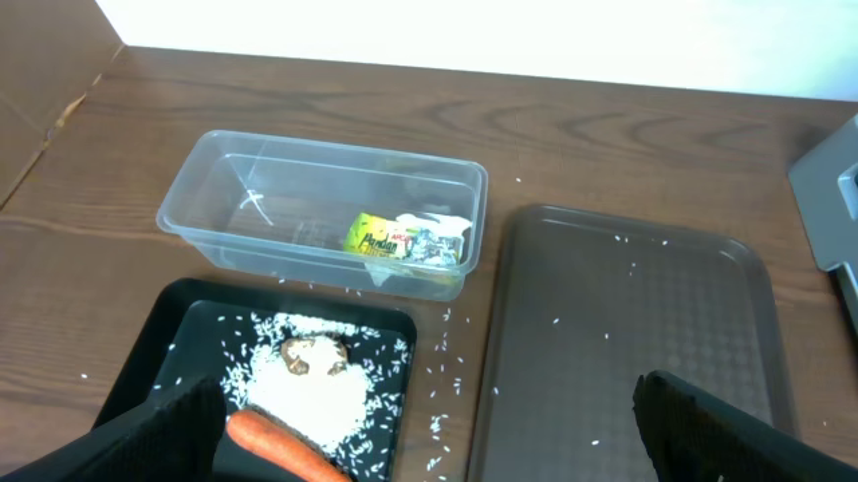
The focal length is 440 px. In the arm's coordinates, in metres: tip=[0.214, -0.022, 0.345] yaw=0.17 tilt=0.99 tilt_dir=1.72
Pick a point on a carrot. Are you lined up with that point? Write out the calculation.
Carrot: at (260, 437)
Going straight down, the gripper lands at: (419, 472)
Error right in the picture: about -0.145 m
Error up in the picture: about 0.027 m
Picture right, in the arm's axes = (cos(yaw), sin(yaw)) = (cos(0.17), sin(0.17)) = (0.986, 0.169)
Picture up, in the arm's axes = (-sin(yaw), cos(yaw)) = (-0.169, 0.986)
Move = error right * picture right + error up * picture up = -0.145 * (0.986, 0.169) + 0.027 * (-0.169, 0.986) = (-0.148, 0.002) m
New position = tip + move = (0.214, -0.022) + (-0.148, 0.002) = (0.066, -0.020) m
Distance to move = sqrt((-0.148)^2 + 0.002^2) = 0.148 m
Lined up (within 0.02 m)? 0.148 >= 0.02, so no
